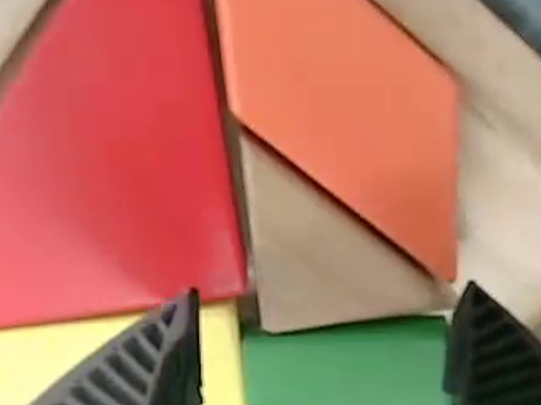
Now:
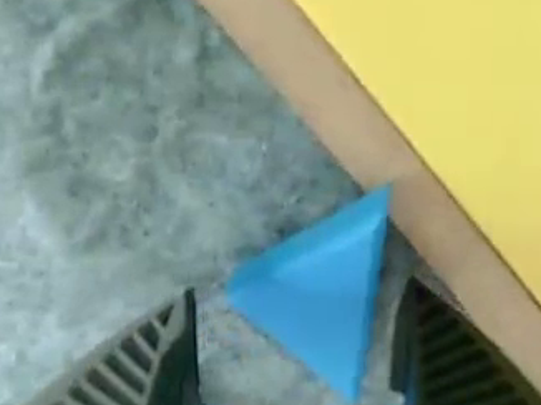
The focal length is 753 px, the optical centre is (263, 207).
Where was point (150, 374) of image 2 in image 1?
on the gripper
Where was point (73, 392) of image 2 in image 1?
on the gripper
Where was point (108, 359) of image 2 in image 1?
on the gripper
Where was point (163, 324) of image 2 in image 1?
on the gripper
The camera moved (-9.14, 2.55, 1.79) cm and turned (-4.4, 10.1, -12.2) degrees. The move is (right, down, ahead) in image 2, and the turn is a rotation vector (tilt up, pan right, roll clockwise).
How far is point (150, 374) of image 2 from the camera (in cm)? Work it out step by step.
Match in image 1: it moves with the camera, so can't triangulate
Depth by eye ≈ 10.3 cm
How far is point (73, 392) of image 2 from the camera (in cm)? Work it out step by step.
Match in image 1: it moves with the camera, so can't triangulate
Depth by eye ≈ 9.9 cm
